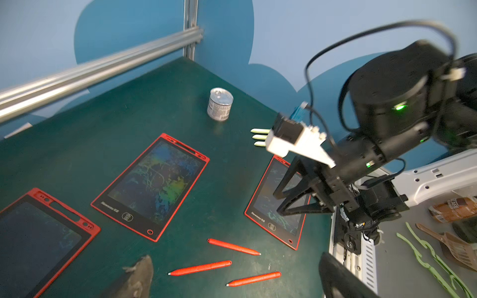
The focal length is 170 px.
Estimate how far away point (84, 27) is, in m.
0.37
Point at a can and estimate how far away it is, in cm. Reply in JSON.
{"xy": [221, 99], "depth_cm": 49.3}
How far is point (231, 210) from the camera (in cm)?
38.6
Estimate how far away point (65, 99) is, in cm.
39.2
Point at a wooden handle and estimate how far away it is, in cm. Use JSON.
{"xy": [419, 226], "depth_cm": 53.7}
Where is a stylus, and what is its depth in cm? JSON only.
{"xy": [212, 241], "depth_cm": 33.8}
